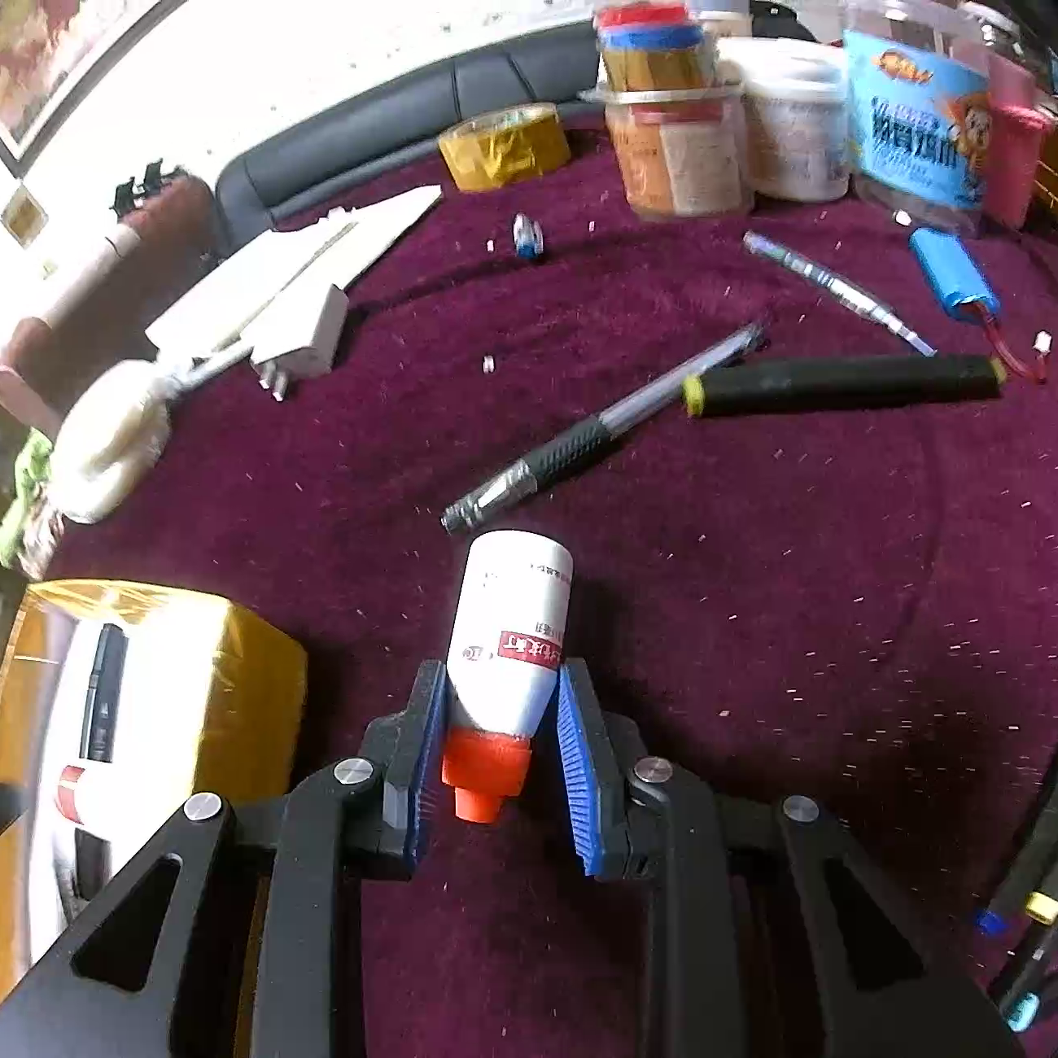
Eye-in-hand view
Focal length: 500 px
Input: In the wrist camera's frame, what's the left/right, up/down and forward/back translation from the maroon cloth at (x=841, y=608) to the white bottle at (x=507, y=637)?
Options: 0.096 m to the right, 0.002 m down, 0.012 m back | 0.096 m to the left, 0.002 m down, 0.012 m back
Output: 0.096 m to the left, 0.002 m down, 0.012 m back
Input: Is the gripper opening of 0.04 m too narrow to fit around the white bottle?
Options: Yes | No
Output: No
